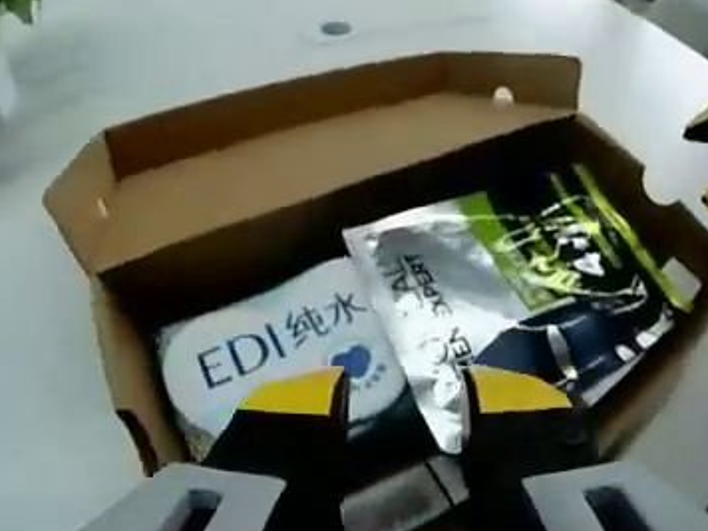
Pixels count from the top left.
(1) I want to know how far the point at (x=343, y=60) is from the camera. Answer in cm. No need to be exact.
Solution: 42 cm.
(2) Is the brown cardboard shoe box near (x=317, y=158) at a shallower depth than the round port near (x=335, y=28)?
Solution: Yep.
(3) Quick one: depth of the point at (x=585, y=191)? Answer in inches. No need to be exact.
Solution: 9 in.
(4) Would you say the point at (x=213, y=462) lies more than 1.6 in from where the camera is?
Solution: Yep.
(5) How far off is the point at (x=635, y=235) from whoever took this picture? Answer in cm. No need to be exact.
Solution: 21 cm.
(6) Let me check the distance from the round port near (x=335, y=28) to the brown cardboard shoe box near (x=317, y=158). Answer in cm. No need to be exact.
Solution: 31 cm.
